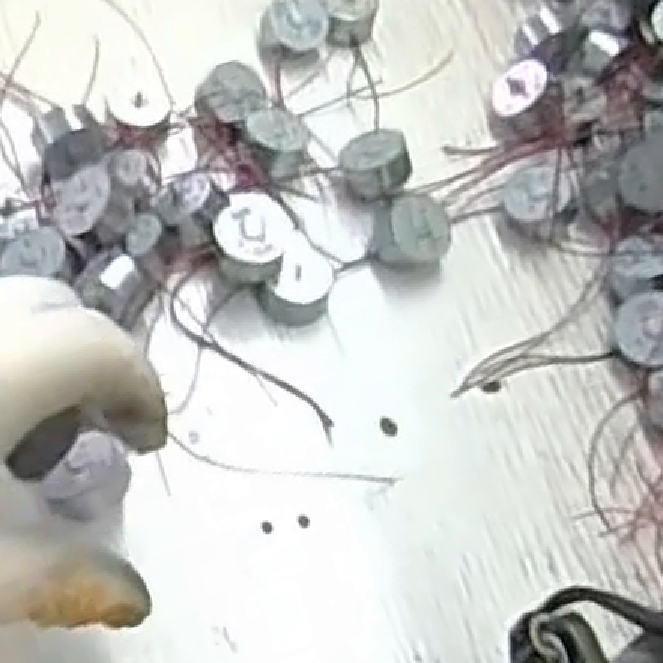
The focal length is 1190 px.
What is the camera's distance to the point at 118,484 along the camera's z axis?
13.40 inches

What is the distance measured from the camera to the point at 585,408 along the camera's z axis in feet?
1.292

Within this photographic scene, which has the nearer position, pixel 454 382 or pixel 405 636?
pixel 405 636

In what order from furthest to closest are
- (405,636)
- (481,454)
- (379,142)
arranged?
(379,142)
(481,454)
(405,636)

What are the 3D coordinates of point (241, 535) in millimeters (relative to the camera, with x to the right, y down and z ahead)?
(-27, 61, 351)

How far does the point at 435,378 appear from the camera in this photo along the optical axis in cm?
39.2

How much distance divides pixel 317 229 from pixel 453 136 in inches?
2.63

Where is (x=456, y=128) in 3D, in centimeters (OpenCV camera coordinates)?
(4.6, -7.5, 45.0)

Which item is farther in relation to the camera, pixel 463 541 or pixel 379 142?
pixel 379 142

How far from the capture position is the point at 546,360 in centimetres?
40.0

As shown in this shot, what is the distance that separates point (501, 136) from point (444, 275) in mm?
72

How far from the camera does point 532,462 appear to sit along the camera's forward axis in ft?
1.252

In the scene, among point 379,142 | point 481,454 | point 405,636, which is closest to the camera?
point 405,636

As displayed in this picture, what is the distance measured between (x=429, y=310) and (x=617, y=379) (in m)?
0.065

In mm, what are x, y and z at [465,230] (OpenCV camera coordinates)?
(47, -35, 428)

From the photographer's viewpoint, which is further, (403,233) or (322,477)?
(403,233)

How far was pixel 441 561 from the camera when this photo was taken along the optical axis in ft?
1.173

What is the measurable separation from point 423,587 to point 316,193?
14.8 cm

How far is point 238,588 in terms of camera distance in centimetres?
34.2

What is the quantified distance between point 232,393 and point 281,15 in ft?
0.526

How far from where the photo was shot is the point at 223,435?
0.368 metres

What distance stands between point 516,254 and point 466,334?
0.040m

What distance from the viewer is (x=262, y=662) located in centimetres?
33.2
